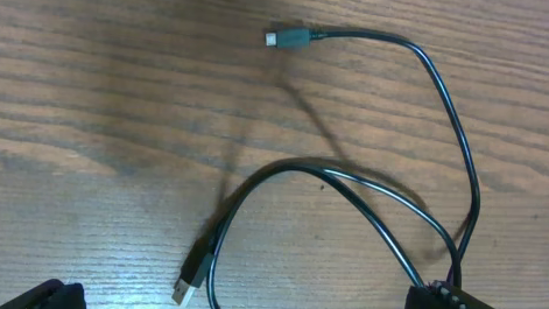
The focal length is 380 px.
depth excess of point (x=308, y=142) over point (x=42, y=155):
4.0 cm.
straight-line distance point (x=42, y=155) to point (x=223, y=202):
10.4 cm.
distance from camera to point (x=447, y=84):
26.8 cm.
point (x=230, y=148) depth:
22.7 cm.
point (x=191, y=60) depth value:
22.3 cm.
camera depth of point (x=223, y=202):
22.5 cm.
